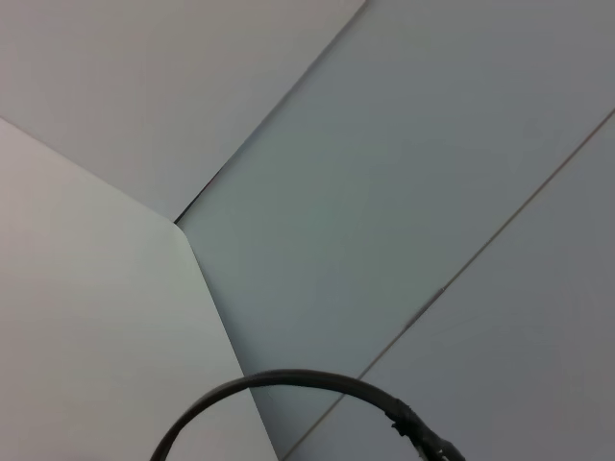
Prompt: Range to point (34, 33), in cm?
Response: Roughly 62.0 centimeters.

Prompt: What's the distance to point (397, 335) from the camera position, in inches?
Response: Depth: 20.0 inches.

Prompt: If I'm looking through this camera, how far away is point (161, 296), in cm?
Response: Somewhere near 58.7 centimeters.

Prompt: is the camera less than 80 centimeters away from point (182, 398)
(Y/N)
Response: Y

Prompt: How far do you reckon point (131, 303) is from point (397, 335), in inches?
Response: Estimated: 9.5 inches.

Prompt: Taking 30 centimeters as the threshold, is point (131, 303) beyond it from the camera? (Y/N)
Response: Y

